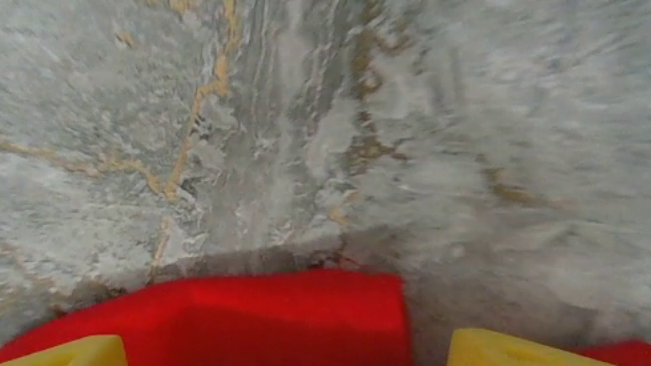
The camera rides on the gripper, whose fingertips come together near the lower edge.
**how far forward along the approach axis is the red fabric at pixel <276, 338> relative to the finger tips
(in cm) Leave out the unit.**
1.4

